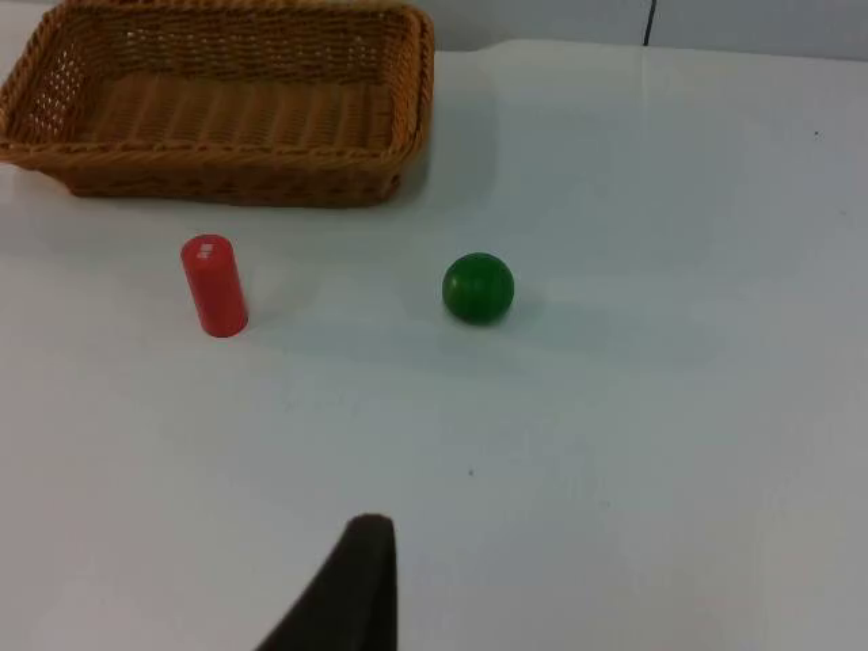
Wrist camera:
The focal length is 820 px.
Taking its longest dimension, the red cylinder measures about 6.7 centimetres.
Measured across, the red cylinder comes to 2.8 centimetres.
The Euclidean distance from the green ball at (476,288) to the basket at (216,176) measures 20.2 centimetres.
